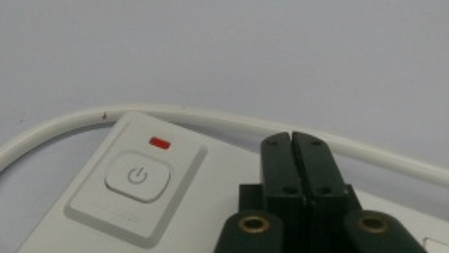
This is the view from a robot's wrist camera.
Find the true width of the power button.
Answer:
0.5 inches
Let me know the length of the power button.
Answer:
0.7 inches
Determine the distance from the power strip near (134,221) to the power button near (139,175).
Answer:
0.6 inches
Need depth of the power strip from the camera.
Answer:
4.1 inches
